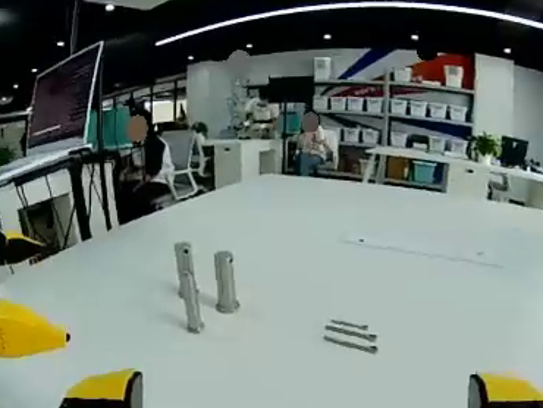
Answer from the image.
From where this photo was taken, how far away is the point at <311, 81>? 385.2 cm
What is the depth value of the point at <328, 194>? 88.8 cm
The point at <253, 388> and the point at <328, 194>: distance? 72.1 cm
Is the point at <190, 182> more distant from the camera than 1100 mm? Yes
